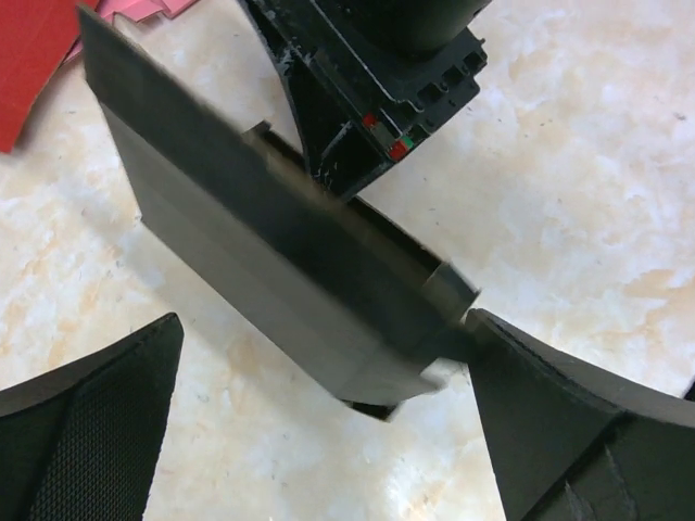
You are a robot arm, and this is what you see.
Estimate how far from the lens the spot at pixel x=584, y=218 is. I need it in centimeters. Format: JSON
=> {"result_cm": 26.5}
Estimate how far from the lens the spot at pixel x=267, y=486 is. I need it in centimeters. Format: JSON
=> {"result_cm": 22.6}
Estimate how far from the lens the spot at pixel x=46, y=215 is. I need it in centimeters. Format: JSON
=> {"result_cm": 25.9}
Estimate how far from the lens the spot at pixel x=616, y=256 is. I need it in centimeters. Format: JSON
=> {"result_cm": 26.0}
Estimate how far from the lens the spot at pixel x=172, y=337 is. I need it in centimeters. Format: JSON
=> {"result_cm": 13.0}
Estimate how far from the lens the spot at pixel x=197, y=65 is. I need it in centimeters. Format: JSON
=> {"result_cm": 28.7}
